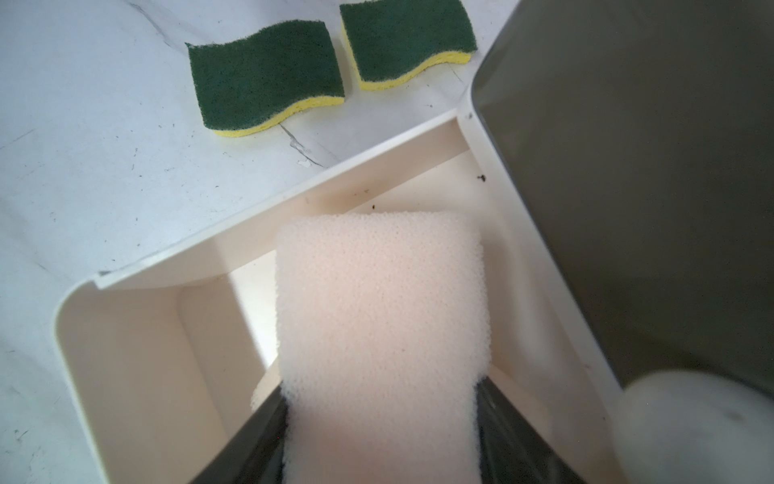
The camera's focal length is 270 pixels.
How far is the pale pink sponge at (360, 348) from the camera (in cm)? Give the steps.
True size ~ 7.0 cm
Edges: (279, 350), (489, 347)
Size in pixels = sqrt((489 - 279)**2 + (350 - 347)**2) = 210 px
Depth = focal length * true size / size in pixels = 270 * 7.0 / 210 = 9.0 cm
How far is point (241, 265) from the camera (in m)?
0.138
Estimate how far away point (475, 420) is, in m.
0.086
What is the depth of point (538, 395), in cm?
14.3
